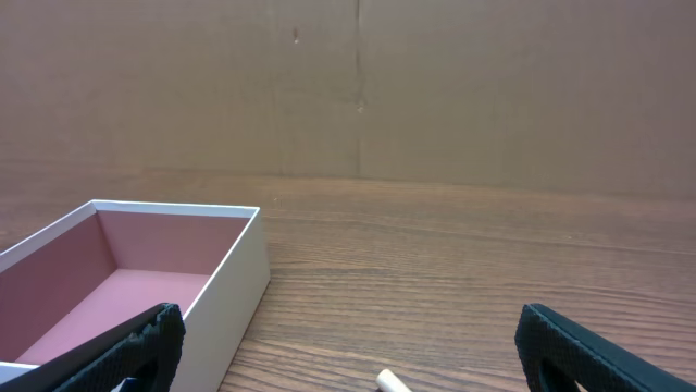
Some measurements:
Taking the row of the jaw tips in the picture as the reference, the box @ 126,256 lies above it.
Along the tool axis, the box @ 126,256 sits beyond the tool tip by 0.264 m.
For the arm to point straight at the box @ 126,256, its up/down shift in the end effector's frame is 0.161 m down.
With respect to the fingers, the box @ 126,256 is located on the left.
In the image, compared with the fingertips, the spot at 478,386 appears lower.
